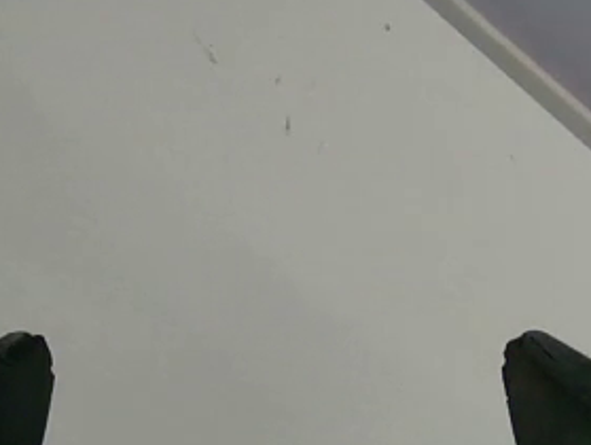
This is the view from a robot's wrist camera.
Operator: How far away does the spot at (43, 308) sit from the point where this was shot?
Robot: 33.4 cm.
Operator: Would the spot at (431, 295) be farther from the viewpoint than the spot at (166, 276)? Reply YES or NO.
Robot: YES.
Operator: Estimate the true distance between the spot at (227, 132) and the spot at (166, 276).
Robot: 8.3 cm.
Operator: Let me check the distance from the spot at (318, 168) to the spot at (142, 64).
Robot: 9.9 cm.
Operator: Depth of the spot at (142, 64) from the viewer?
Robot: 39.8 cm.
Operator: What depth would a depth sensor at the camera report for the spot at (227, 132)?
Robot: 40.4 cm.
